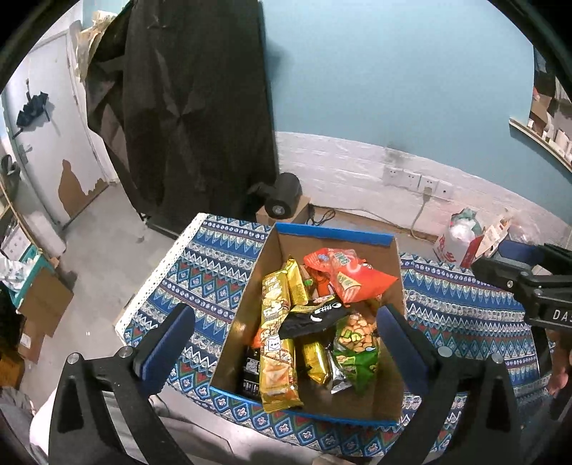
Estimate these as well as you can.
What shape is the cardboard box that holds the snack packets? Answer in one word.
Rectangular
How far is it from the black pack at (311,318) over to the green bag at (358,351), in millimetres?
About 92 mm, straight-line.
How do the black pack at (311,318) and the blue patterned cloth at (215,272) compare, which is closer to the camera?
Looks like the black pack.
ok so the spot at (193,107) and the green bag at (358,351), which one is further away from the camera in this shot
Farther: the spot at (193,107)
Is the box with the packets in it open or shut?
The box is open at the top, so the packets inside can be seen.
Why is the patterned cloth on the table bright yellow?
The patterned cloth isn't yellow; it is mainly blue.
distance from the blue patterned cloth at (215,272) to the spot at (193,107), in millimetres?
Best guess: 449 mm.
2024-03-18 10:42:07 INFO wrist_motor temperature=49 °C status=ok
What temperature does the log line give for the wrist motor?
The log line gives a wrist motor temperature of 49 °C.
